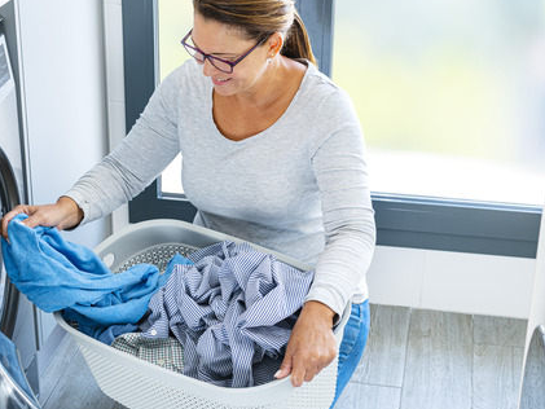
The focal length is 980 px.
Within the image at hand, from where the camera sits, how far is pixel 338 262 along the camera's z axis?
5.64ft

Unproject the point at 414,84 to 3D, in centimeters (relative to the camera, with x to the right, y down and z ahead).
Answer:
(36, -30, 254)

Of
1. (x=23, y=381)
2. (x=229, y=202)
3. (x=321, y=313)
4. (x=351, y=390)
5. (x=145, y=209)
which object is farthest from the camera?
(x=145, y=209)

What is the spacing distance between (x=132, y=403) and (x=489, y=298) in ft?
4.11

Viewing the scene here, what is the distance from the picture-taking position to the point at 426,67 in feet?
8.24

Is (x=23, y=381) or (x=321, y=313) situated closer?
(x=23, y=381)

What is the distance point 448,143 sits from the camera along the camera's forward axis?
2582 millimetres

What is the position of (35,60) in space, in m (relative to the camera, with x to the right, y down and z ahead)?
(-0.50, -0.31, 2.05)

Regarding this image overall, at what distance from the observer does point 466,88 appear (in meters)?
2.52

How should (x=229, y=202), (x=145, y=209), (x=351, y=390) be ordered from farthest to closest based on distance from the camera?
1. (x=145, y=209)
2. (x=351, y=390)
3. (x=229, y=202)

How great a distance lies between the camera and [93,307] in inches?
65.1

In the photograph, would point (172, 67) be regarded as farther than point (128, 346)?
Yes

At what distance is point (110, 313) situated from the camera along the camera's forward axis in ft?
5.43

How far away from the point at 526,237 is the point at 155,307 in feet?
4.00

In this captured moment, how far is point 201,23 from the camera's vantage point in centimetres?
174

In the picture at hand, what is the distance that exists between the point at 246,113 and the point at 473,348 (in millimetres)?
973

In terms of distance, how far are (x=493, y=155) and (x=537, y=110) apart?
6.2 inches

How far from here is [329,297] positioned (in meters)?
1.65

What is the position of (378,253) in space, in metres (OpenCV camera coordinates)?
(0.28, 0.13, 2.65)

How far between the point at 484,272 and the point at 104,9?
47.5 inches

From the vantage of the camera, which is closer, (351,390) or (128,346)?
(128,346)

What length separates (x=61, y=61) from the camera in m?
2.23

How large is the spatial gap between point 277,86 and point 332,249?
1.15 ft
